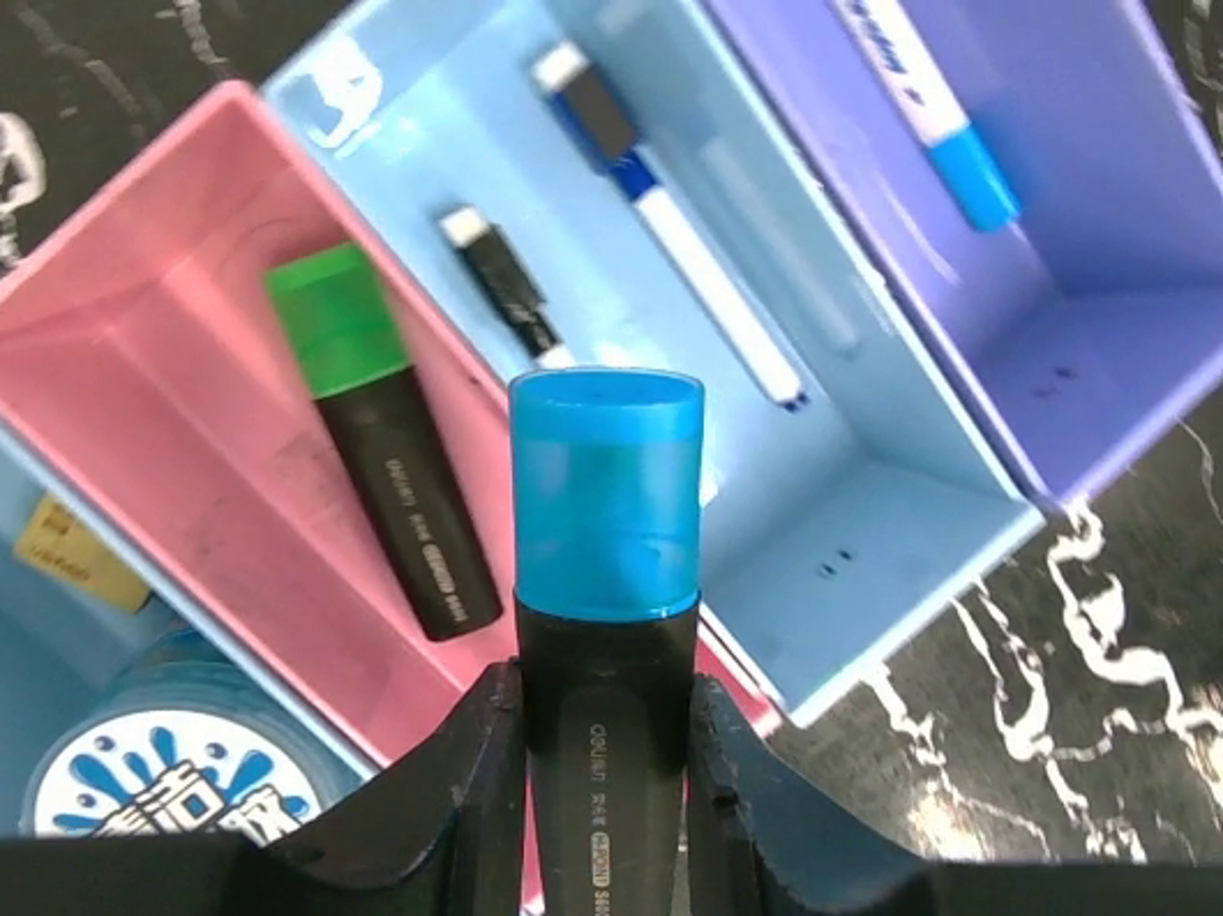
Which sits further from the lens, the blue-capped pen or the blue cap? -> The blue-capped pen.
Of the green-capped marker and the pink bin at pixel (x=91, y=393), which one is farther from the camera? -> The green-capped marker.
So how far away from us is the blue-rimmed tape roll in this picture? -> 0.185 m.
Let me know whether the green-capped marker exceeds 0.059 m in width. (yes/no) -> No.
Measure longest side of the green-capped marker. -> 0.104 m.
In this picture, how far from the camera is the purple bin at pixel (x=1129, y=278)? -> 0.238 m.
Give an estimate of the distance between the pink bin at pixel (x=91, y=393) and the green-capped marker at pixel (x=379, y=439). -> 0.064 m.
